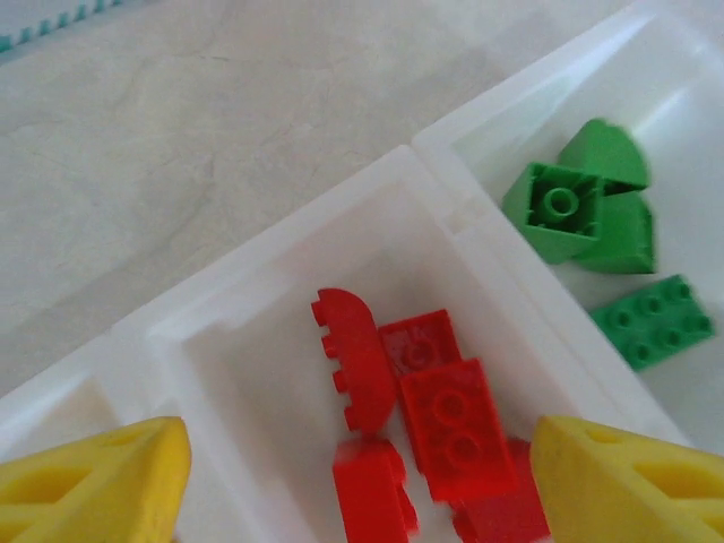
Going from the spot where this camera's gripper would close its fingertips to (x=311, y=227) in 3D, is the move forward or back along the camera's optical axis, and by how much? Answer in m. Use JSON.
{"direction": "forward", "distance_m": 0.063}

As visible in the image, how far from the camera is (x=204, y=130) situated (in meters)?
0.25

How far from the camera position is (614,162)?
0.668 feet

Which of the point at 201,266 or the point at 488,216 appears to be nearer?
the point at 488,216

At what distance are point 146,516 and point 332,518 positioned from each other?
0.467 feet

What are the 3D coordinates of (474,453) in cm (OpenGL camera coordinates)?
(4.5, -6.7, -16.5)

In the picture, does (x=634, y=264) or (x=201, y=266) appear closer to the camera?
(x=634, y=264)

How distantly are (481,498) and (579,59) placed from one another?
17.5 centimetres

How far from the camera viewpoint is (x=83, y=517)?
0.194 feet

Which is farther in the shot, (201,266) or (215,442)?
(201,266)

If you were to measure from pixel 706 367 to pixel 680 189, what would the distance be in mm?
88

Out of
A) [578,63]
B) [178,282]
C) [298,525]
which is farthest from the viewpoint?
[178,282]

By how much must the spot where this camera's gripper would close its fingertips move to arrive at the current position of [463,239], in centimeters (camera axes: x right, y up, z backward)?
(3.6, 4.7, -5.9)

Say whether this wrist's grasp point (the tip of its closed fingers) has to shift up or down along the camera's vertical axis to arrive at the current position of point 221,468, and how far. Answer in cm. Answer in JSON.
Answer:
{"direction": "down", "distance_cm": 2.6}

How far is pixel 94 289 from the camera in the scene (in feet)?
0.75

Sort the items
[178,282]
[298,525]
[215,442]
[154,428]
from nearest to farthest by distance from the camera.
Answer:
[154,428] < [215,442] < [298,525] < [178,282]

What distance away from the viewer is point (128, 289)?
0.23 meters

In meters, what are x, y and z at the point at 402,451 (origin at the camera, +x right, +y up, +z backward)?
(0.021, -0.080, -0.198)

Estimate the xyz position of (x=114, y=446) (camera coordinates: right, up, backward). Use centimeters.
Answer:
(-4.2, -3.0, -7.6)

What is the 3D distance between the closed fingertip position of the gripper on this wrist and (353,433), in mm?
120

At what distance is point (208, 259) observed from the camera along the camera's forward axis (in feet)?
0.76

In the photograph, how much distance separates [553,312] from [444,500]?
81 millimetres

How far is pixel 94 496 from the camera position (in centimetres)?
6.2

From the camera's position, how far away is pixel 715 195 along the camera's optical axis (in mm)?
191

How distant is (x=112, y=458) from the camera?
7.1cm

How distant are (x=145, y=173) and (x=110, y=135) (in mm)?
33

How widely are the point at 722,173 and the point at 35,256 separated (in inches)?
12.86
